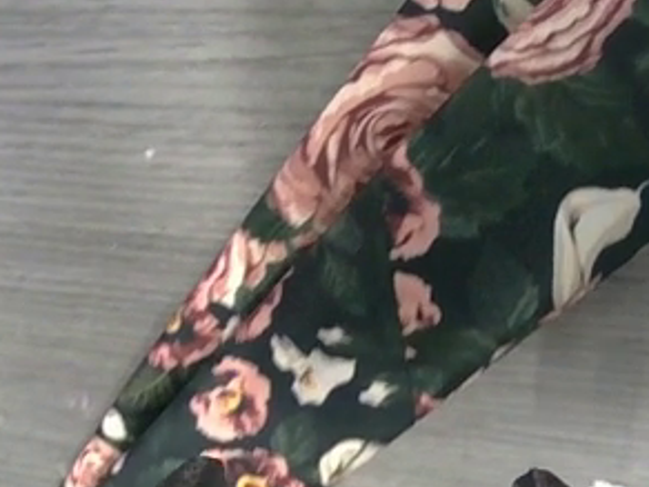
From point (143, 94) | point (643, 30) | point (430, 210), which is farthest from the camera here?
point (143, 94)

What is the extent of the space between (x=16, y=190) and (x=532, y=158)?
9.4 cm

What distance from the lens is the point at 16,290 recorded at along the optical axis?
0.188m

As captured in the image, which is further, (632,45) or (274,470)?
(274,470)

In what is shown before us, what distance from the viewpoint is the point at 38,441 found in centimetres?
20.8

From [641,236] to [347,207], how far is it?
43mm

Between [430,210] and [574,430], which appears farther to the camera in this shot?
[574,430]

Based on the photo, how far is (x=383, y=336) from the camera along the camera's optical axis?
14.7 cm

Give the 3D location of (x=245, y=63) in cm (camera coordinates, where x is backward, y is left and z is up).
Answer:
(-14.8, 1.1, 2.6)

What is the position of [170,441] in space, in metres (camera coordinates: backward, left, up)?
(-0.178, 0.029, -0.037)

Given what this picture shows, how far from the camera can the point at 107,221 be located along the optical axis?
17.2cm

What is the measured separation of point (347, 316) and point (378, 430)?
0.072 feet

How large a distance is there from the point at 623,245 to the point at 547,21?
0.032m

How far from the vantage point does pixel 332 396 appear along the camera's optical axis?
15.7 cm

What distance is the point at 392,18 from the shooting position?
0.451 ft

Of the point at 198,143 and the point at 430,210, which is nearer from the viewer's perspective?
the point at 430,210

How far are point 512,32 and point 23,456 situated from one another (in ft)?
0.473

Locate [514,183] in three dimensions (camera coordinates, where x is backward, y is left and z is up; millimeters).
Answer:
(-131, -26, 8)

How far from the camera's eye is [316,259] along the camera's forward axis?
0.150 meters

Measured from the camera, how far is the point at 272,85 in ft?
0.487

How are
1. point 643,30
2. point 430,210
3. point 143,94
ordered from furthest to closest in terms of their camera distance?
point 143,94, point 430,210, point 643,30

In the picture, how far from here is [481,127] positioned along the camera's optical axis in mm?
130
